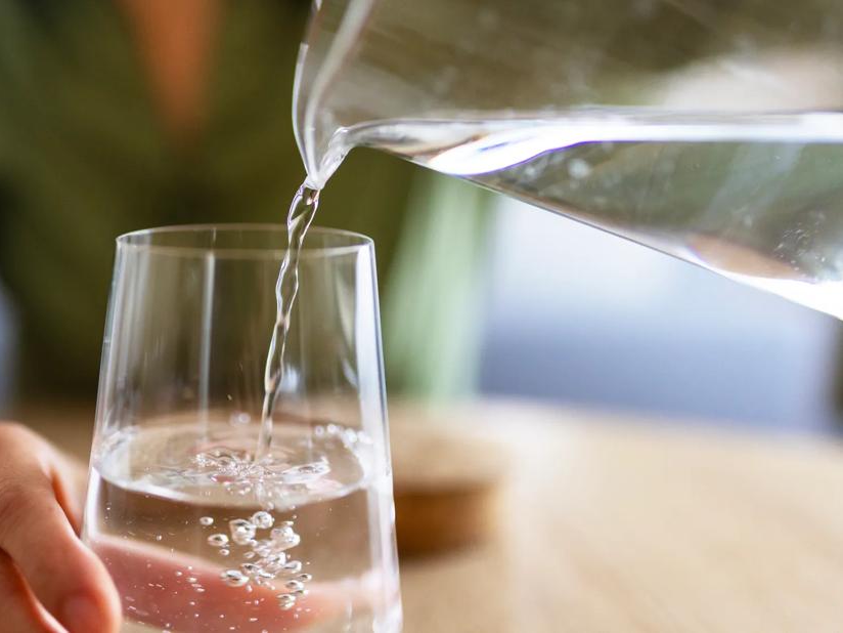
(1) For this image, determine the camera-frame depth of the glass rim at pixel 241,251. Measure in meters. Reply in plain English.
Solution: Depth: 0.406 meters.
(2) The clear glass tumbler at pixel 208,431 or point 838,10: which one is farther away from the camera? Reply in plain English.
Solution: The clear glass tumbler at pixel 208,431, it's more distant.
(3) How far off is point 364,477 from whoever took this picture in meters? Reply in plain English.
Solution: Close to 0.390 meters.
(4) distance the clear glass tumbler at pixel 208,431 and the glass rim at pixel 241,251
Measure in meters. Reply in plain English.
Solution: About 0.049 meters apart.
